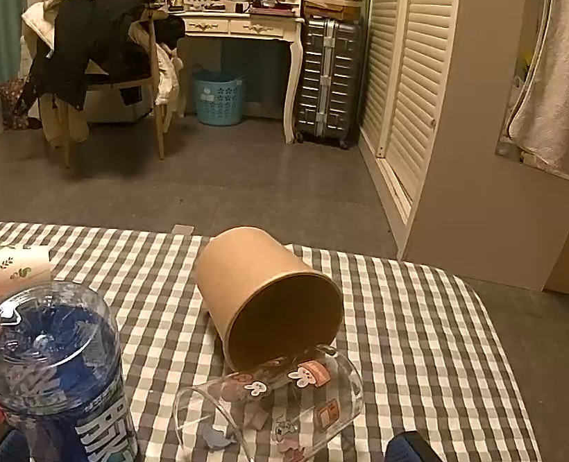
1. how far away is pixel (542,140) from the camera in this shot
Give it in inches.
43.9 inches.
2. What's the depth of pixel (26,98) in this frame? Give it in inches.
66.4 inches.
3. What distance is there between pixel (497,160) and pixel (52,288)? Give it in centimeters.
130.9 centimeters.
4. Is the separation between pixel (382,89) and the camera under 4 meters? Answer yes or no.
Yes.
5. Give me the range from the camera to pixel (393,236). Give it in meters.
1.600 meters.
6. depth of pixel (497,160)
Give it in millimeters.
1205 millimeters.
